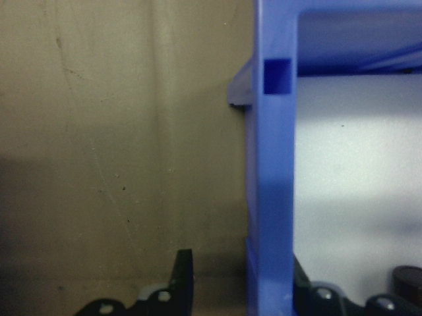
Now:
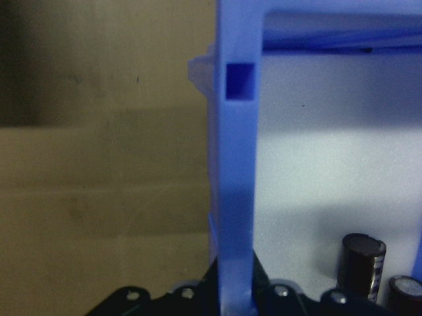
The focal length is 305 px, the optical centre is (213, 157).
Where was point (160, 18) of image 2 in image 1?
out of view
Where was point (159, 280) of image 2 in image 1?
out of view
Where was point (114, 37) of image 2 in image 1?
out of view
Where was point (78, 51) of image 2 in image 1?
out of view
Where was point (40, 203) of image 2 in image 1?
out of view
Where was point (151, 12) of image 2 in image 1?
out of view
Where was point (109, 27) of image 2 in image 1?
out of view
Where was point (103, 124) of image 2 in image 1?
out of view
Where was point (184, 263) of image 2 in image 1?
out of view
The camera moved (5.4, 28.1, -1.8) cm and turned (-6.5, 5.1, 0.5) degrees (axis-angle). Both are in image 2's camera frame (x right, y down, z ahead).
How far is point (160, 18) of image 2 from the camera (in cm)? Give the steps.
In image 1: out of view, so can't triangulate
Estimated depth: about 28.9 cm
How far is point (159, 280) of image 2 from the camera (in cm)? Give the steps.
In image 1: out of view, so can't triangulate
Estimated depth: about 37.2 cm
